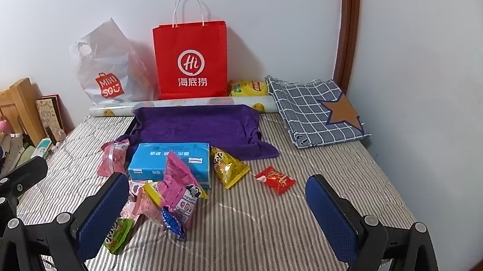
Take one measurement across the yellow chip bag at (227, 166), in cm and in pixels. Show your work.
Real size ≈ 8.6 cm
Endpoints: (211, 147), (239, 179)
Size in pixels = √((239 - 211)² + (179 - 147)²) = 43 px
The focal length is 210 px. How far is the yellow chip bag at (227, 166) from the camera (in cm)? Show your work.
Depth = focal length · real size / size in pixels = 210 · 8.6 / 43 = 42.0 cm
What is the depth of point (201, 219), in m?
0.327
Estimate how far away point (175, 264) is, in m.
0.248
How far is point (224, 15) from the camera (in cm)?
64.6
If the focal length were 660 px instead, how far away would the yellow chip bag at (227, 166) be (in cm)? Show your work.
Depth = focal length · real size / size in pixels = 660 · 8.6 / 43 = 132.0 cm
